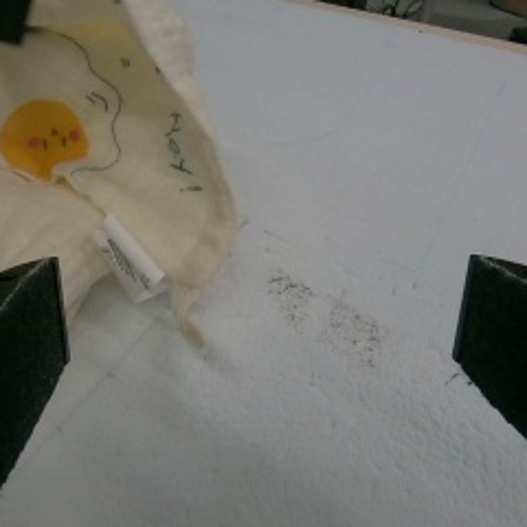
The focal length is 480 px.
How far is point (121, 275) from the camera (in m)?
0.19
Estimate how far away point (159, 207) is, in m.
0.19
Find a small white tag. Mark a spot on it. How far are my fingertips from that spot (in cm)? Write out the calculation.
Where the fingertips would meet: at (248, 290), depth ≈ 11.2 cm
Small white tag: at (135, 258), depth ≈ 18.1 cm
Forward = object depth − fingertip depth = 18.1 − 11.2 = 6.9 cm
Right of the fingertips ≈ -3.7 cm
Down from the fingertips ≈ -0.8 cm
Distance = √(forward² + right² + down²) = √(6.9² + (-3.7)² + (-0.8)²) = 7.9 cm
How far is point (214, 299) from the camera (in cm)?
18.8
